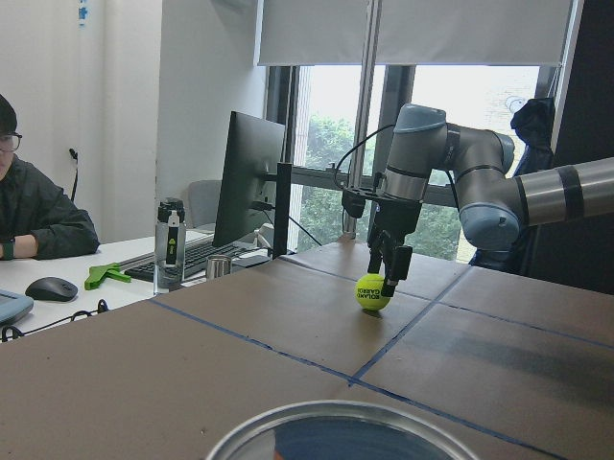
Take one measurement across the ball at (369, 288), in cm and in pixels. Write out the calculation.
Actual size ≈ 6.4 cm
Edge pixels: (365, 275), (376, 309)
Apparent size = √((376 - 365)² + (309 - 275)²) = 36 px
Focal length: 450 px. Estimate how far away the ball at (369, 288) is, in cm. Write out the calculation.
Depth = focal length · actual size / apparent size = 450 · 6.4 / 36 = 80.0 cm
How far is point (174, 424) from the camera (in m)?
0.454
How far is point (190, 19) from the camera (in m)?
2.322
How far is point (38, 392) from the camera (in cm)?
48.1
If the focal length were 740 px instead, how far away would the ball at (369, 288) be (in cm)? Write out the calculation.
Depth = focal length · actual size / apparent size = 740 · 6.4 / 36 = 131.6 cm
